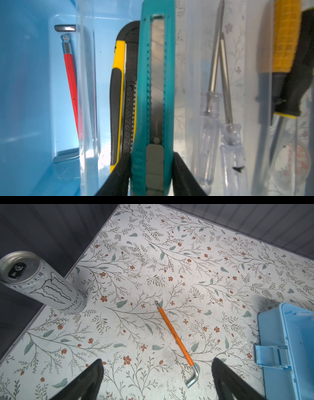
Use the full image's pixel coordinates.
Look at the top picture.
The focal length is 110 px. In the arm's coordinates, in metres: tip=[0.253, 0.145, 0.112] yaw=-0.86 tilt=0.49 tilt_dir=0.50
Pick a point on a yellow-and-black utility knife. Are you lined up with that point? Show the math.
Yellow-and-black utility knife: at (117, 85)
Where the gripper would land: (150, 158)
Gap right in the image ≈ -0.031 m
Gap up in the image ≈ 0.059 m
Image right, in the arm's axes = (cos(yaw), sin(yaw)) = (cos(-0.86), sin(-0.86)) = (0.652, -0.758)
Image up, in the arm's axes = (-sin(yaw), cos(yaw)) = (0.758, 0.652)
Move = gap right · image right + gap up · image up = -0.031 · (0.652, -0.758) + 0.059 · (0.758, 0.652) = (0.025, 0.062) m
Goal = tip + move = (0.253, 0.145) + (0.025, 0.062) = (0.278, 0.207) m
Distance to move = √(0.025² + 0.062²) = 0.067 m
Lined up (within 0.02 m)? 0.067 ≥ 0.02, so no
